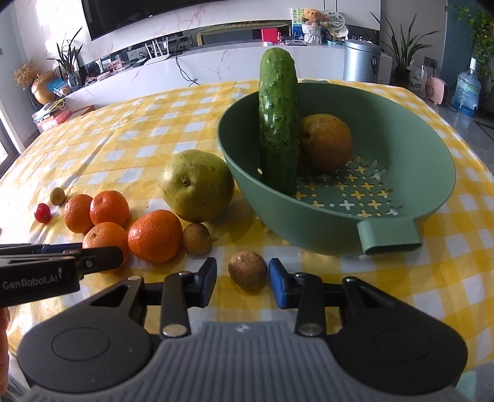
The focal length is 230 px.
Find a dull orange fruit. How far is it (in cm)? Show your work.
Position in the image: (155, 236)
Edge pixels: (155, 210), (155, 263)
Apparent size = 263 − 210 = 53 px
Actual size ≈ 4.1 cm
Depth = focal length × actual size ÷ apparent size = 230 × 4.1 ÷ 53 = 17.8 cm
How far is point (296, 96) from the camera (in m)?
0.19
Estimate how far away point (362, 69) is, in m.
1.12
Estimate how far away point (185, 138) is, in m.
0.32
